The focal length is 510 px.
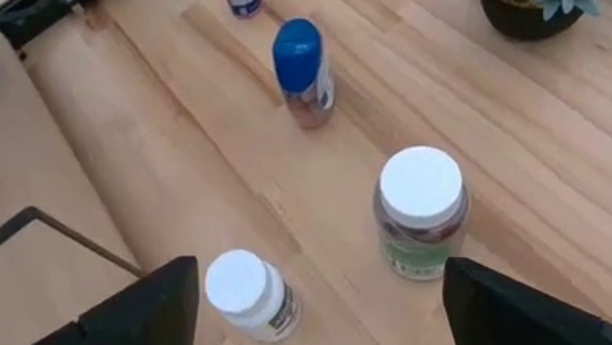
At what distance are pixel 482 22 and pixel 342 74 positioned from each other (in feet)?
0.474

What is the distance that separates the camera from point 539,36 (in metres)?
0.476

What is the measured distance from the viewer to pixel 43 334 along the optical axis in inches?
15.74

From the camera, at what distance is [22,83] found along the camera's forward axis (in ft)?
1.809

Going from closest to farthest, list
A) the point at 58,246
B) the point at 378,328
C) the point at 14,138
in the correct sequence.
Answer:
the point at 378,328 → the point at 58,246 → the point at 14,138

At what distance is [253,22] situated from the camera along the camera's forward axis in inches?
22.95

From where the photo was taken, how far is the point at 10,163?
49.8 centimetres

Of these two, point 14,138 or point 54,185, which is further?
point 14,138

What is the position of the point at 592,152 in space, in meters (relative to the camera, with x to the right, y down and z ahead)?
(0.233, -0.016, 0.430)

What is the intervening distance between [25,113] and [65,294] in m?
0.221

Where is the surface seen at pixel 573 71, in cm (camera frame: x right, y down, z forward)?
(23.7, -9.0, 47.0)

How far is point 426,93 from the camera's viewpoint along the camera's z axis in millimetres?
490

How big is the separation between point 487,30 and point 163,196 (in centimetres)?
35.4

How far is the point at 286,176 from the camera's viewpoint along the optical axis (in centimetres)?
47.7

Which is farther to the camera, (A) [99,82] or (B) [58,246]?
(A) [99,82]

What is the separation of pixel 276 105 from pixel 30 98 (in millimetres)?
269

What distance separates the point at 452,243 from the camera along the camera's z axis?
355 millimetres

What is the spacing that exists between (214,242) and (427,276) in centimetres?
18.8

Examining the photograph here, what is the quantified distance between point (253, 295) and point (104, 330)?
26.7 cm

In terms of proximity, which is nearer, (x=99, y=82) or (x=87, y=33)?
(x=99, y=82)

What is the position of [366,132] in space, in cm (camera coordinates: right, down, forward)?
(5.5, -3.7, 48.3)

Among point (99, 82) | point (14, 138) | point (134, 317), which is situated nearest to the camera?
point (134, 317)

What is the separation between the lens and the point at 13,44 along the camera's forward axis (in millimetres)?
643
